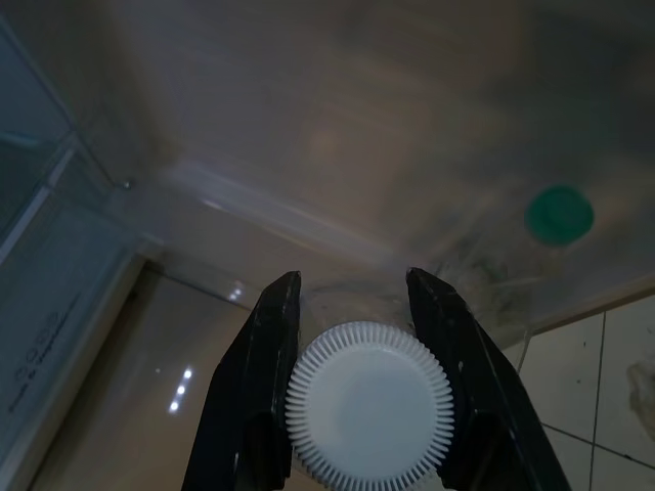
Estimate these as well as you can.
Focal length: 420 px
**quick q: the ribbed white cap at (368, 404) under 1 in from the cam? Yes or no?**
no

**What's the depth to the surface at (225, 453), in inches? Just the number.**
2.5

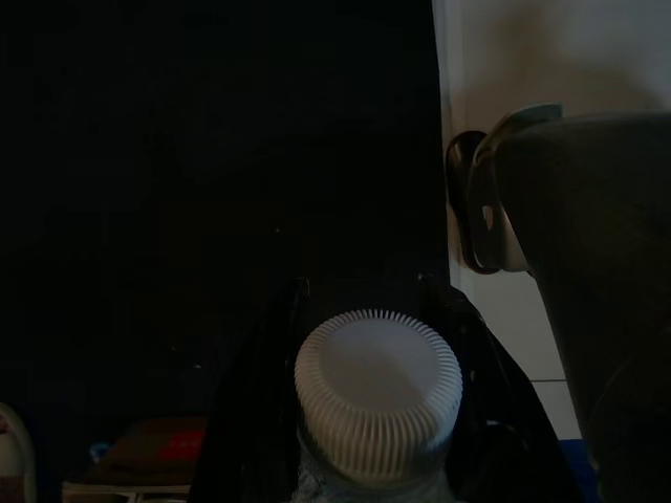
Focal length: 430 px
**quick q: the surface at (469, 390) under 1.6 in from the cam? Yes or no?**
no

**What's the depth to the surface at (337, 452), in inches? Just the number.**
2.5

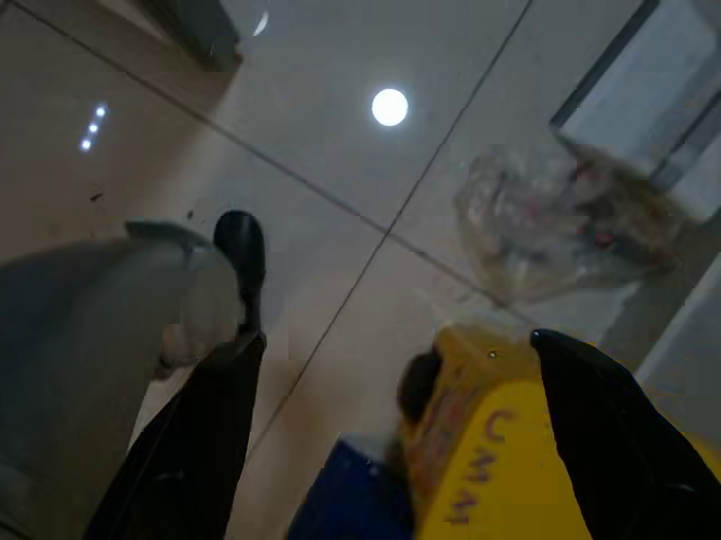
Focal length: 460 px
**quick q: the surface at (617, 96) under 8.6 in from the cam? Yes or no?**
no

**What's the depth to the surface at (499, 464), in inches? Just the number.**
14.8

